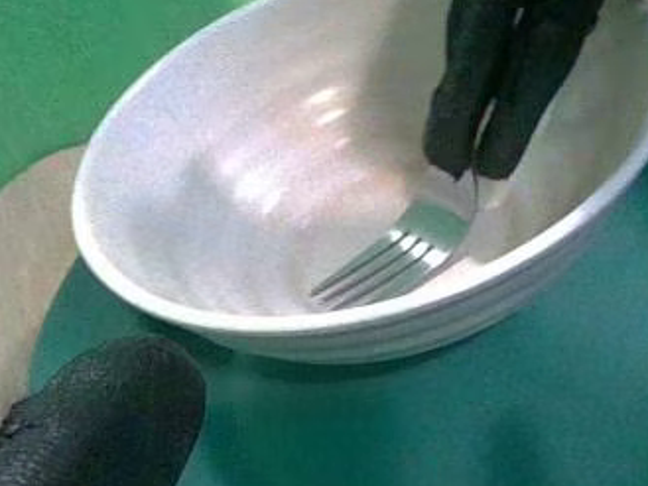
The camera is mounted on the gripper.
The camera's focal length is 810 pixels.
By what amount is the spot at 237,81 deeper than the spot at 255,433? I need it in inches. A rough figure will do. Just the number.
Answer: 2
